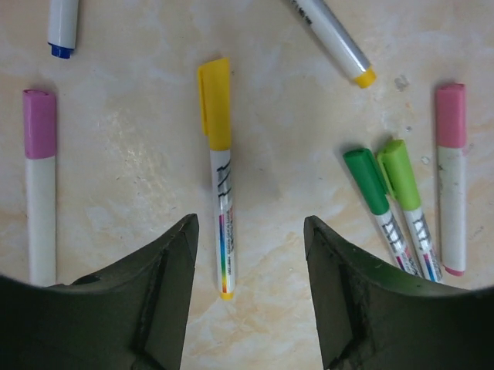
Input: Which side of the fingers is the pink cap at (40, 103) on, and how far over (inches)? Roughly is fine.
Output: left by 4 in
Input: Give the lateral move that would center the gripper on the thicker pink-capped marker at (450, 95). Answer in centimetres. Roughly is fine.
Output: right by 9 cm
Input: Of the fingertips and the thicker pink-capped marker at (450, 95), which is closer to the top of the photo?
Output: the thicker pink-capped marker at (450, 95)
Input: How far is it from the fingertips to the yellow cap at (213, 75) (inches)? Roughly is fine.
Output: 3 in
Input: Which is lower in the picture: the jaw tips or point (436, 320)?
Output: point (436, 320)
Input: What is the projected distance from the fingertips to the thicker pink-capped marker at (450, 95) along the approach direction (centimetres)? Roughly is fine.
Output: 5 cm
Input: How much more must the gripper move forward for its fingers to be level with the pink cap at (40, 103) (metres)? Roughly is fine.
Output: 0.03 m
